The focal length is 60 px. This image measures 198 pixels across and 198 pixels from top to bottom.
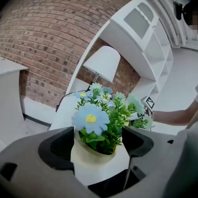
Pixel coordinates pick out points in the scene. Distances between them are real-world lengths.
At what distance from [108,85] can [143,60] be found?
17.59 inches

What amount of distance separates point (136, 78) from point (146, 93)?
1.039 ft

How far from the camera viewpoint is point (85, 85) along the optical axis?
1.768 ft

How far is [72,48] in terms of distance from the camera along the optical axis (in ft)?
1.339

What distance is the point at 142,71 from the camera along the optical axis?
20.31 inches

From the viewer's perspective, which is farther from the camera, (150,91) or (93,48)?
(150,91)

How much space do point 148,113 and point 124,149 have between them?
190 millimetres

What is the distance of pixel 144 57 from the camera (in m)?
0.313

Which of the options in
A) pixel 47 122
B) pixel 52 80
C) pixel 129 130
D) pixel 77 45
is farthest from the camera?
pixel 47 122

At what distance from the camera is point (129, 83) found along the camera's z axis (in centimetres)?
76.6

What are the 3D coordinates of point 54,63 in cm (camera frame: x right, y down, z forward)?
(-42.6, -34.0, 42.7)

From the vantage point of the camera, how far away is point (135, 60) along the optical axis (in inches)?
16.79

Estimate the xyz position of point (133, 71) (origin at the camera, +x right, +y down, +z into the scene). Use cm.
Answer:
(46.9, -37.4, 68.7)

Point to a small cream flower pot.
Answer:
[91,157]

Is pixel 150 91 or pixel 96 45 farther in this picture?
pixel 150 91

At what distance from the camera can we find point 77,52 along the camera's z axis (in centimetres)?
44.3

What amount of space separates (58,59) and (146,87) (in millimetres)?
982

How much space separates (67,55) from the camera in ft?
1.416
